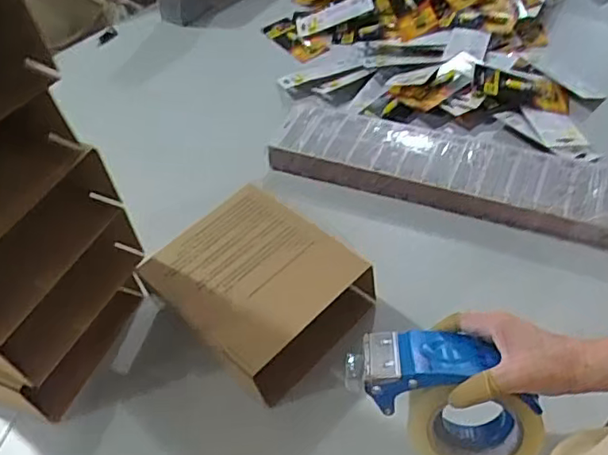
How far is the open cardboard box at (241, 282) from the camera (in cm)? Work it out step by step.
Opposite edges: (200, 219), (330, 350)
Actual span ≈ 22.8 cm
Span in the image = sqrt((330 - 200)^2 + (350 - 219)^2) = 185 px
Focal length ≈ 590 px
Distance = focal length * actual span / span in the image = 590 * 22.8 / 185 = 72.7 cm
